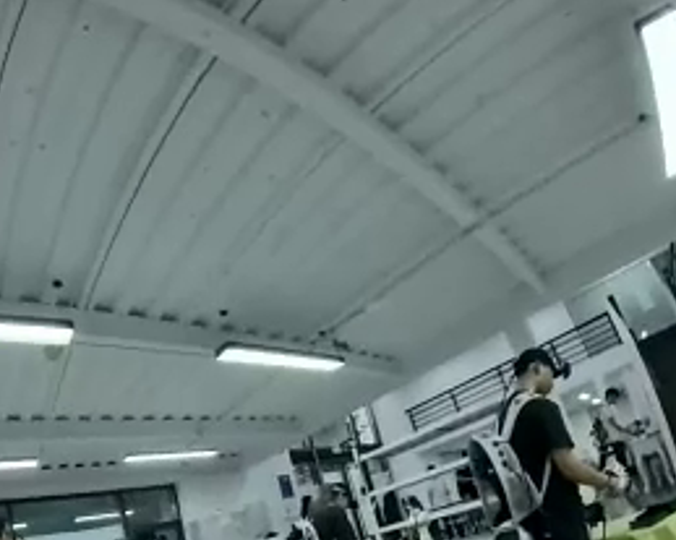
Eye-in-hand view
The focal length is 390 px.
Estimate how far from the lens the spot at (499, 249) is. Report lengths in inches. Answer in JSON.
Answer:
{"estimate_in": 109.8}
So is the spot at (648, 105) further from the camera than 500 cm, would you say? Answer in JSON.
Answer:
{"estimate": false}
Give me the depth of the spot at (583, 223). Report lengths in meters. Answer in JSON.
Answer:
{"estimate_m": 3.012}
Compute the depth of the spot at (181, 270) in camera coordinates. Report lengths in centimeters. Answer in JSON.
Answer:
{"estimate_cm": 242.3}
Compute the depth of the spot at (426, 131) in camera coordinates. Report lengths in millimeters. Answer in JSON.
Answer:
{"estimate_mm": 2096}
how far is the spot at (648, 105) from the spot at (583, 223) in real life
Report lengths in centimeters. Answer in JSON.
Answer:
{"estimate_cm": 113.5}
